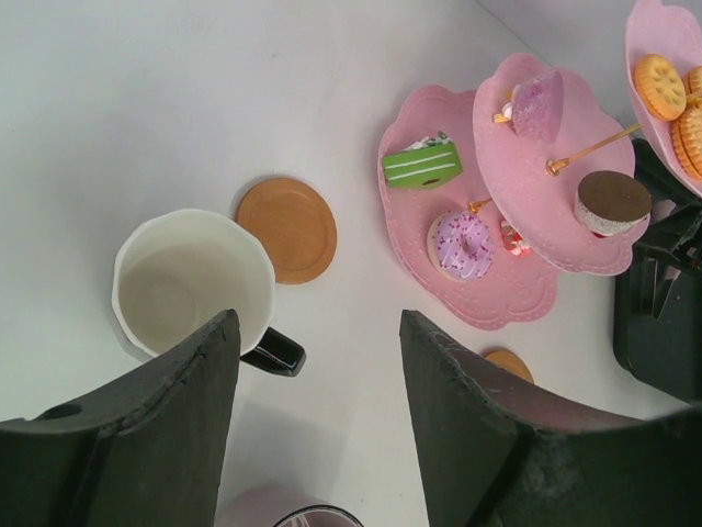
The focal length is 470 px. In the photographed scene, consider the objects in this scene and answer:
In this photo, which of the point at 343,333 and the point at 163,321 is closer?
the point at 163,321

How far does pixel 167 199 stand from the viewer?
345 millimetres

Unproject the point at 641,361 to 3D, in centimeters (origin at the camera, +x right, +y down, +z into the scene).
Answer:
(35.6, 12.1, 59.6)

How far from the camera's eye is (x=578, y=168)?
0.431 metres

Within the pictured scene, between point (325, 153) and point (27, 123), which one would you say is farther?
point (325, 153)

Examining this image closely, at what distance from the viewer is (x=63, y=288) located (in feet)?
0.976

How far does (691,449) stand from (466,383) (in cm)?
5.1

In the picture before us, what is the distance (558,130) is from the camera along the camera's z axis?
397 mm

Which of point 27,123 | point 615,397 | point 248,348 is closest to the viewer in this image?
point 248,348

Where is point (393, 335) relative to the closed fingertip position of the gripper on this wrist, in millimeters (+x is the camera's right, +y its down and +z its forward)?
(47, 45, 272)

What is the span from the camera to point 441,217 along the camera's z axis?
45.7cm

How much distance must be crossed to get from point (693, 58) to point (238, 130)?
0.344m

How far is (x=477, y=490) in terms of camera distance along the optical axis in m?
0.077

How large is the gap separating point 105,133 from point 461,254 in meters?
0.310

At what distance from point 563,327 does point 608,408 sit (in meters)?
0.109

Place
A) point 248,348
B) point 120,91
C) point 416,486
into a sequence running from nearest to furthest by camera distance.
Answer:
point 248,348 < point 120,91 < point 416,486

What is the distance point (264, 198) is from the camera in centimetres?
38.1

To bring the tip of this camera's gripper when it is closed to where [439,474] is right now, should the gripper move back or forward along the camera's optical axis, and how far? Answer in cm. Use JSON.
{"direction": "back", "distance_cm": 4.7}

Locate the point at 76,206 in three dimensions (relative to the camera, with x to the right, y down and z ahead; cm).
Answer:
(-18.9, -3.9, 31.2)

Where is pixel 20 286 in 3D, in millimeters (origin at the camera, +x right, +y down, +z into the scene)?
(-210, 14, 285)

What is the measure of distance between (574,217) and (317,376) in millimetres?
254

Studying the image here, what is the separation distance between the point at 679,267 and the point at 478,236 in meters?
0.255

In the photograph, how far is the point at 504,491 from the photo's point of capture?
0.218 ft

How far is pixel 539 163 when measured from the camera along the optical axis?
410 millimetres

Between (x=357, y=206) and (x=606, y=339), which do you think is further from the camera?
(x=606, y=339)

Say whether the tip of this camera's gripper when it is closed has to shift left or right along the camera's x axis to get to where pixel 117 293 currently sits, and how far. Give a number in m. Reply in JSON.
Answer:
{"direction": "left", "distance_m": 0.099}

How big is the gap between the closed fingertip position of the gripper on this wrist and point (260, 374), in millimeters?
222
